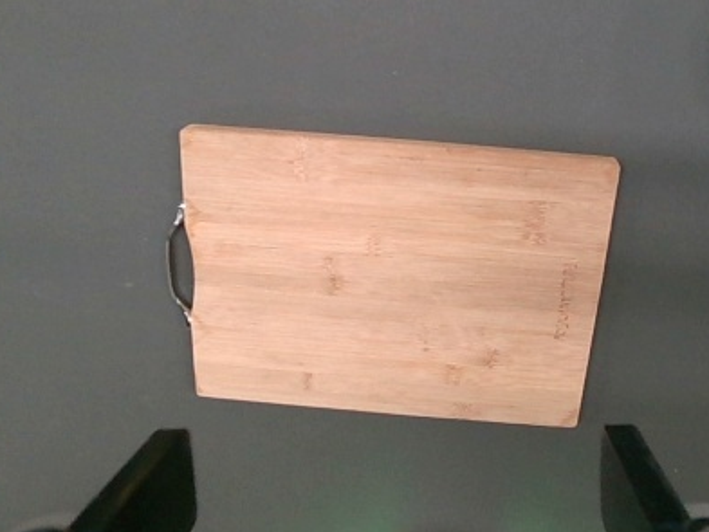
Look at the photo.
Operator: How far away from the viewer does the cutting board sit? No need to be exact.
Robot: 56 centimeters
Operator: Let me know whether the cutting board exceeds 80 centimeters in width. Write 1 for yes and 0 for no.
Robot: 0
